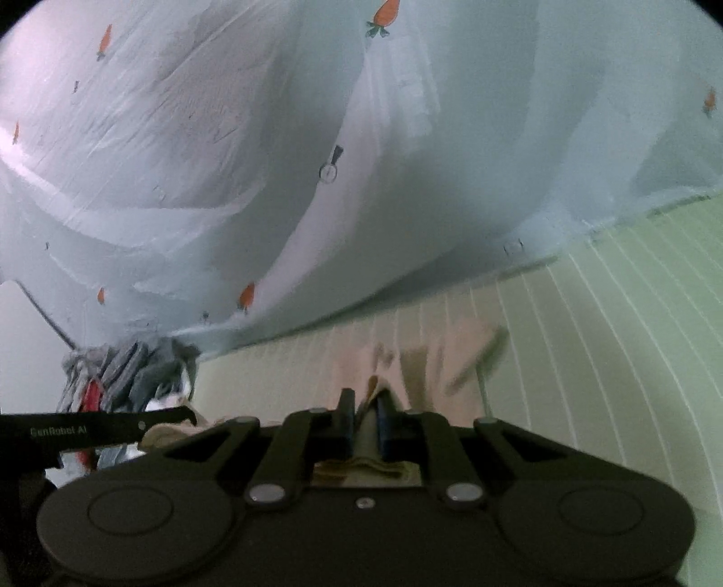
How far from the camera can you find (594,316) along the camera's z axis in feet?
0.94

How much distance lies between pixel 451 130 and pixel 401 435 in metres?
0.36

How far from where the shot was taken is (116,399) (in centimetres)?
49.3

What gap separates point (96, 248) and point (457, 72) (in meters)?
0.69

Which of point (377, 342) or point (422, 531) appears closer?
point (422, 531)

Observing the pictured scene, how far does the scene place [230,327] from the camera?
0.59m

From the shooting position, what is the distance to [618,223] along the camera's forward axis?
0.36 metres

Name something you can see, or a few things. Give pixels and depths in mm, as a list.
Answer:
- garment (429, 361): 352 mm

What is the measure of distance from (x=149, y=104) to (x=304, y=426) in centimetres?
49.7

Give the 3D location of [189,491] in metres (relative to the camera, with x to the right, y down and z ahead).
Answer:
(-0.034, 0.034, 0.050)

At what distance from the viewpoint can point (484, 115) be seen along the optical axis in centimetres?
32.6

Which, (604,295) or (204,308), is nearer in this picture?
(604,295)

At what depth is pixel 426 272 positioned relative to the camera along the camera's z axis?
0.48 meters

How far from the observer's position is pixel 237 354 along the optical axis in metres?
0.59

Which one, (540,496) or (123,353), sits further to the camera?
(123,353)

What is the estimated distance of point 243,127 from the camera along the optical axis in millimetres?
350

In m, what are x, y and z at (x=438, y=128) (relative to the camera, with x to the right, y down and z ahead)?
(0.079, -0.212, 0.338)

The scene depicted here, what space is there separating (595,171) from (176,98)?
569 mm
